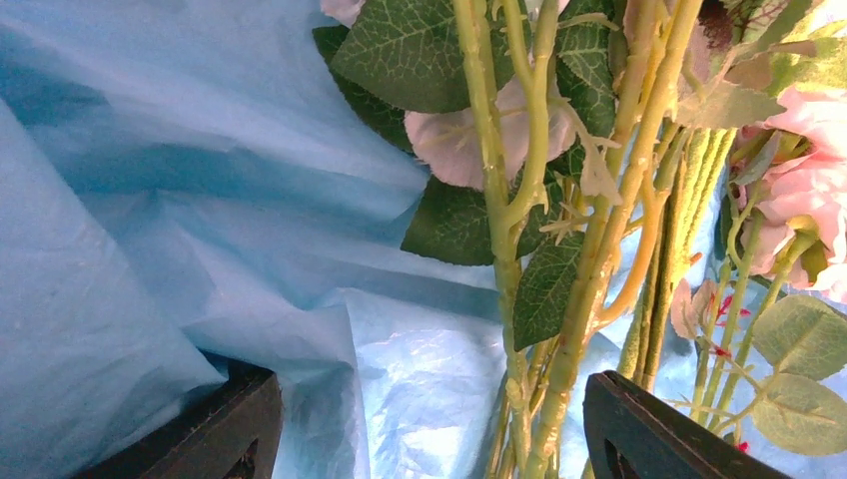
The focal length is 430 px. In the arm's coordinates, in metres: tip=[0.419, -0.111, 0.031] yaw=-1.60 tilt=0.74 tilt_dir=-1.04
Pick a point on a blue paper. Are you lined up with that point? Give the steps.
Blue paper: pixel (210, 199)
Where the gripper would land if lowered vertically: (386, 368)
Offset right in the picture ≈ -0.039 m
Offset up in the picture ≈ 0.043 m
Picture right, in the arm's axes = (cos(yaw), sin(yaw)) = (cos(-1.60), sin(-1.60)) = (-0.029, -1.000)
Picture up, in the arm's axes = (-sin(yaw), cos(yaw)) = (1.000, -0.029)
Move = offset right × picture right + offset up × picture up = -0.039 × (-0.029, -1.000) + 0.043 × (1.000, -0.029) = (0.044, 0.038) m
Goal = tip + move = (0.419, -0.111) + (0.044, 0.038) = (0.463, -0.073) m
Length of the move = √(0.044² + 0.038²) = 0.058 m
Lined up (within 0.02 m)? 0.058 ≥ 0.02, so no
